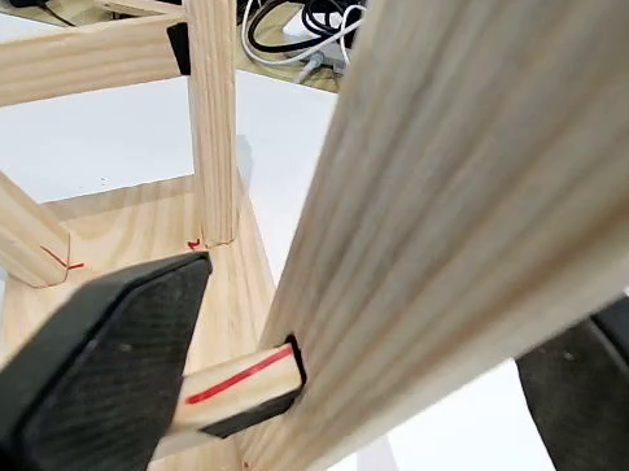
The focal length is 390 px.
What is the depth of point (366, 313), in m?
0.067
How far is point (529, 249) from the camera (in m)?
0.042
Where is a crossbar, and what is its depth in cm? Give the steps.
Pixel: (228, 393)
Endpoints: (210, 367), (233, 431)
Span in pixels = √((233 - 210)² + (431 - 367)²) = 68 px
True span ≈ 1.5 cm
Depth = focal length × true span / span in pixels = 390 × 1.5 / 68 = 8.6 cm
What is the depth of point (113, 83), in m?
0.170
